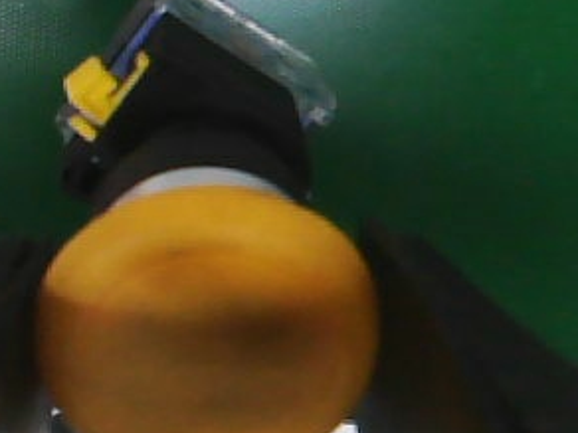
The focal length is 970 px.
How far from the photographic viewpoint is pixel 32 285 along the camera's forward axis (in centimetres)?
9.9

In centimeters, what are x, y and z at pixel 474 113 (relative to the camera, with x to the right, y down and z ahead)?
(4.0, -2.2, 21.5)

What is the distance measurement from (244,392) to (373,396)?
0.014 metres

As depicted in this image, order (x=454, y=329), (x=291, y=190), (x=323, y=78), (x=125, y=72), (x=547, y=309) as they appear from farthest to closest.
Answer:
(x=547, y=309), (x=323, y=78), (x=125, y=72), (x=291, y=190), (x=454, y=329)

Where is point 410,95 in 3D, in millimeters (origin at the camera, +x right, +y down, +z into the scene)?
(26, -26, 211)

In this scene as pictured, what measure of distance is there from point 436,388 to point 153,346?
3.2 centimetres

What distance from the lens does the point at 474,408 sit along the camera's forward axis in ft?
0.263

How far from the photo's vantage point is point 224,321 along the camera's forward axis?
10.6cm

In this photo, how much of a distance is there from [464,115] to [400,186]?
2.1cm

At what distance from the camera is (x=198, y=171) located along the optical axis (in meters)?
0.118

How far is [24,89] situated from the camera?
0.634 feet

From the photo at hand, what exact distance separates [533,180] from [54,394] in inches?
5.60

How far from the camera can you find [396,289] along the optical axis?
102 mm

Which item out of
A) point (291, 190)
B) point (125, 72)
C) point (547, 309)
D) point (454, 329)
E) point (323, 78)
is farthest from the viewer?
point (547, 309)

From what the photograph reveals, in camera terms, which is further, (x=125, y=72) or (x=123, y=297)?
(x=125, y=72)

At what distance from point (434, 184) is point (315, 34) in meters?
0.043

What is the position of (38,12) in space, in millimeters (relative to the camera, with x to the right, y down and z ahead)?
(-50, -41, 189)

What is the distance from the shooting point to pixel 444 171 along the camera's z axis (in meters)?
0.218

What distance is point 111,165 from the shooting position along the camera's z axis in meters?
0.148

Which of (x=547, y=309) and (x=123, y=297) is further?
(x=547, y=309)

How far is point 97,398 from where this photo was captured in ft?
0.352

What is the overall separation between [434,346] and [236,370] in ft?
0.086

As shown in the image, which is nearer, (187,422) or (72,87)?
(187,422)
